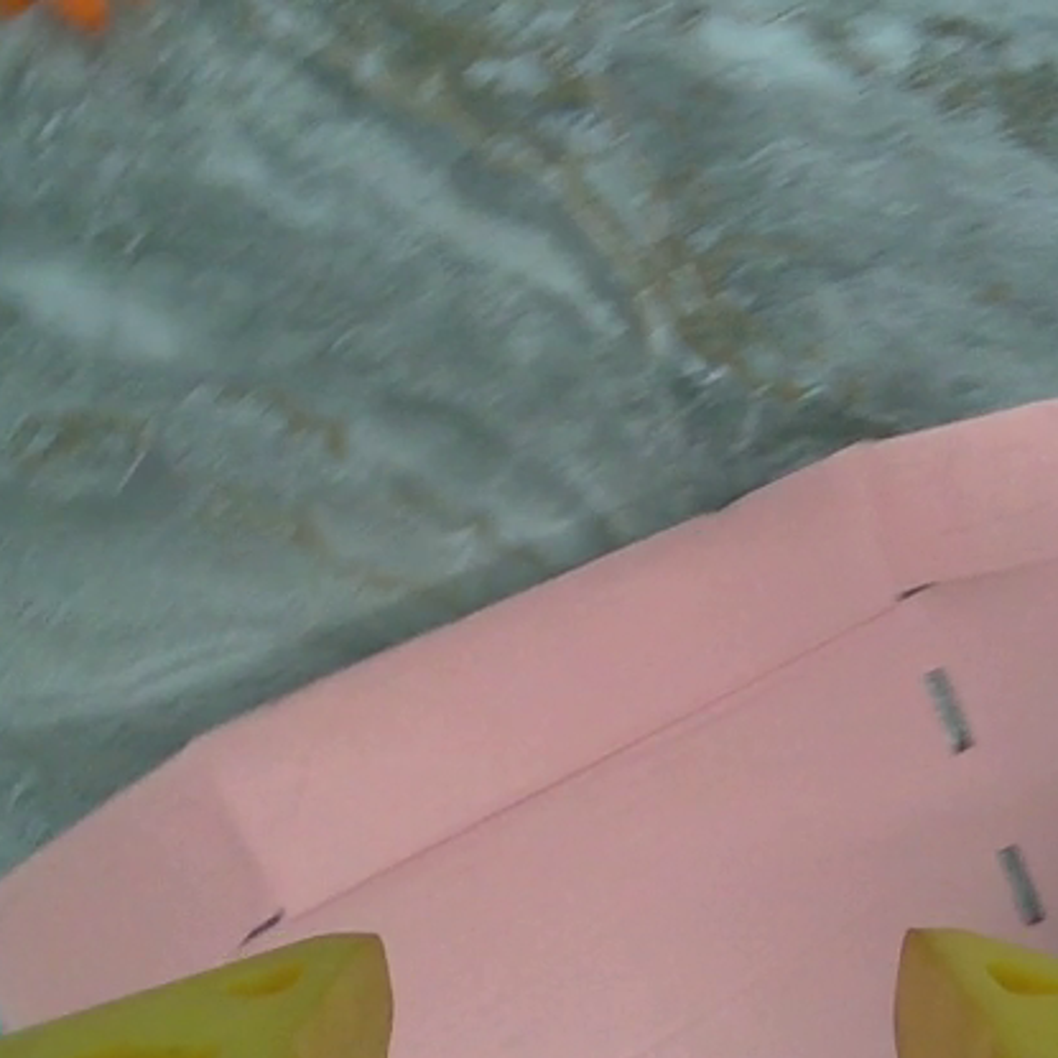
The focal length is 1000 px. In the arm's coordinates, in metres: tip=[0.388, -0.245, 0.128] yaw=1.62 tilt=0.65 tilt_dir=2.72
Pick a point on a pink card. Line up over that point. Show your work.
Pink card: pixel (641, 814)
Going straight down, the gripper lands at: (463, 857)
Error right in the picture ≈ 0.036 m
Error up in the picture ≈ 0.008 m
Picture right, in the arm's axes = (cos(yaw), sin(yaw)) = (cos(1.62), sin(1.62)) = (-0.049, 0.999)
Picture up, in the arm's axes = (-sin(yaw), cos(yaw)) = (-0.999, -0.049)
Move = error right × picture right + error up × picture up = 0.036 × (-0.049, 0.999) + 0.008 × (-0.999, -0.049) = (-0.010, 0.036) m
New position = tip + move = (0.388, -0.245) + (-0.010, 0.036) = (0.378, -0.209) m
Distance to move = √((-0.010)² + 0.036²) = 0.037 m
Lined up to begin with (within 0.02 m)? 0.037 ≥ 0.02, so no
